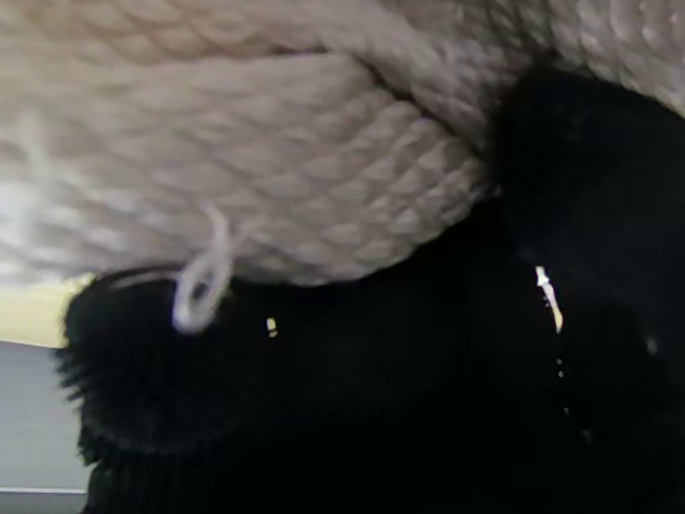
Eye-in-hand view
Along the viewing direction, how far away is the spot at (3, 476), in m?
About 0.526m.
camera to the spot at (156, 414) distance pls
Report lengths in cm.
About 7.8cm.
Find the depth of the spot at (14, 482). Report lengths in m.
About 0.528m.
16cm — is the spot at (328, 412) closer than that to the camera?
Yes.
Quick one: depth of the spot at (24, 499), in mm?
About 530mm.
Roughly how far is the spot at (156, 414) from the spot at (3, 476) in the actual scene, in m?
About 0.509m.
